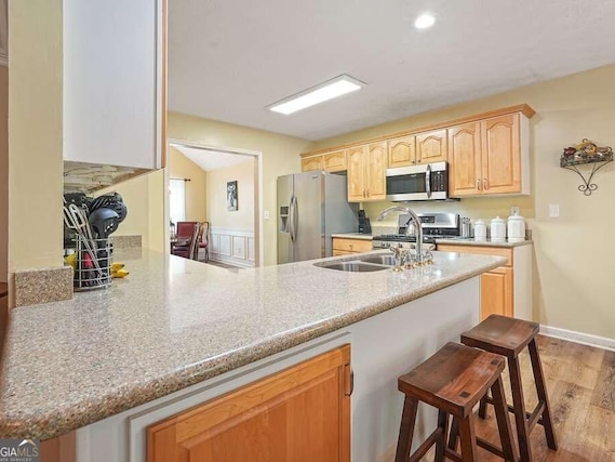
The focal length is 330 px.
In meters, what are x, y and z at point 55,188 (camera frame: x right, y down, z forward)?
(-0.72, -0.12, 0.98)

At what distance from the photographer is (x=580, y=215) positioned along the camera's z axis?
2.87m

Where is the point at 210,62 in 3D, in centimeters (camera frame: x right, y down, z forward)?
(-80, -138, 274)

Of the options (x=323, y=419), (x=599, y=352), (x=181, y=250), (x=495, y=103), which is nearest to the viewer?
(x=323, y=419)

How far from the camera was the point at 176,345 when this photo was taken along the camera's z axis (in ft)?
2.24

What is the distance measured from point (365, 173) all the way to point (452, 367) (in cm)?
335

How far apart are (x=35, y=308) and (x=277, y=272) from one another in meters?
0.86

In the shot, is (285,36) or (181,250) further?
(181,250)

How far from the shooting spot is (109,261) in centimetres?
126

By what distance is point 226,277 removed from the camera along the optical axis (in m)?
1.43

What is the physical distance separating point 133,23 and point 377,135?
3.86 metres

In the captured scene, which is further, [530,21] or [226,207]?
[226,207]

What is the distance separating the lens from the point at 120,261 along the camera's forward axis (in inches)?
83.9

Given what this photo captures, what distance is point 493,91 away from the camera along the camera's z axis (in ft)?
10.8

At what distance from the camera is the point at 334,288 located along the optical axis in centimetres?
119

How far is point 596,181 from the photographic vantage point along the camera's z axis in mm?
2781

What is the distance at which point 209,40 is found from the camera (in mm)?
2414

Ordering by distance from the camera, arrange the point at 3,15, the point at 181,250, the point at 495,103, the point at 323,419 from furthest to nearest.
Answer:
1. the point at 181,250
2. the point at 495,103
3. the point at 3,15
4. the point at 323,419

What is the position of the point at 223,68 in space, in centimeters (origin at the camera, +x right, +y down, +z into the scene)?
(-72, -139, 286)

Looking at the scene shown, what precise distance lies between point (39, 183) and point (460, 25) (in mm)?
2505

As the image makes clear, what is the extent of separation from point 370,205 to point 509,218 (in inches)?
74.4

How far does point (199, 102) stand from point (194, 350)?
11.6 ft

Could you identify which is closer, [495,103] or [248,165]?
[495,103]
